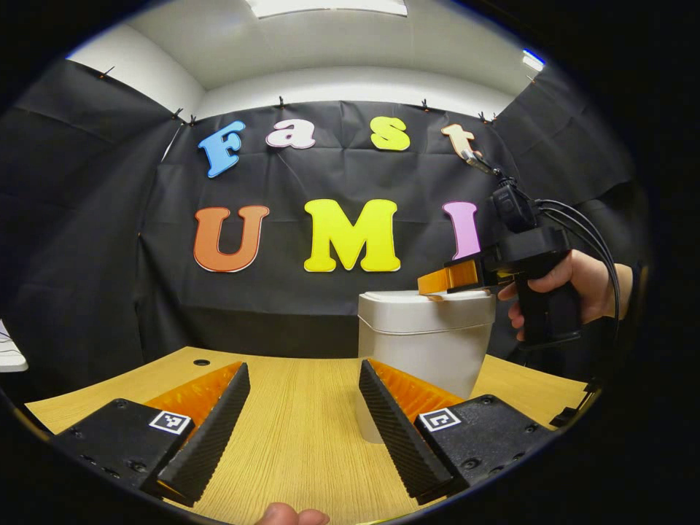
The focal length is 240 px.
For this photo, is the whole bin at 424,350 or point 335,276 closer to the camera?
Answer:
whole bin at 424,350
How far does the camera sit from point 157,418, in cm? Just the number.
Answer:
4.5
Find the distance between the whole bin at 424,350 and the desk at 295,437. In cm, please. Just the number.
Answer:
27.5
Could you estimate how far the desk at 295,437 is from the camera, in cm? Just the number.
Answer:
28.2
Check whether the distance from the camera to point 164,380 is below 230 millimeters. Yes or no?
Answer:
no
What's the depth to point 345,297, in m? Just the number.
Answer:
0.761
